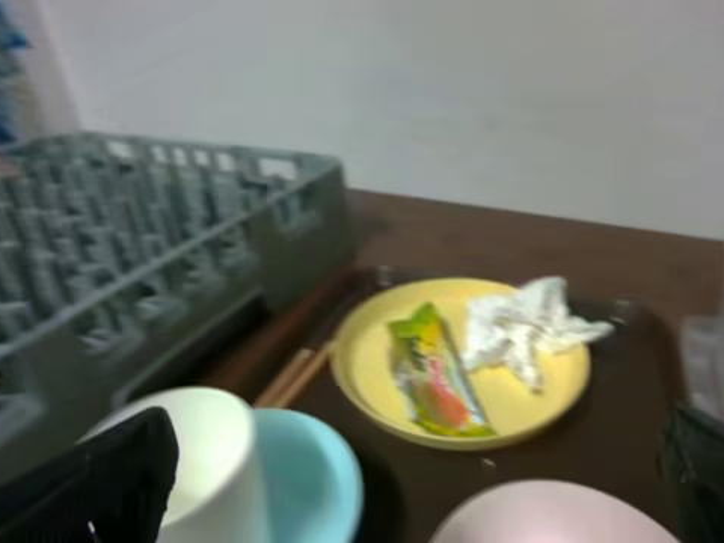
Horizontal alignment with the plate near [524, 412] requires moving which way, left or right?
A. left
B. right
B
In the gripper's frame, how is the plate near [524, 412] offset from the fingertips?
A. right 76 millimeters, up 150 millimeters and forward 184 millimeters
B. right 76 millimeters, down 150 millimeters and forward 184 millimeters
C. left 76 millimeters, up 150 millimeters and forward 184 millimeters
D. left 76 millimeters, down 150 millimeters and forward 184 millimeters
B
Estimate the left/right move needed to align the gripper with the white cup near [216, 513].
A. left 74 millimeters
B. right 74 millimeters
A
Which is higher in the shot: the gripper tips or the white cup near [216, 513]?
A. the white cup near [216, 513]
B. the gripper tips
B
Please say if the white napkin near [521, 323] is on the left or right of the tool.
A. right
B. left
A
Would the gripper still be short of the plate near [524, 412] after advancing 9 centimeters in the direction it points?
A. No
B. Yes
B
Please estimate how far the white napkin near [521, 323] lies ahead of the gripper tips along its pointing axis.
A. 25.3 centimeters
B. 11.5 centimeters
A
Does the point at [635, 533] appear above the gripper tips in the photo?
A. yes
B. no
B
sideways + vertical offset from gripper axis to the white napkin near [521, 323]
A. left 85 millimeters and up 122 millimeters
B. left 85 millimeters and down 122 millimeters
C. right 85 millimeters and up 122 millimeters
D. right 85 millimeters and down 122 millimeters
D
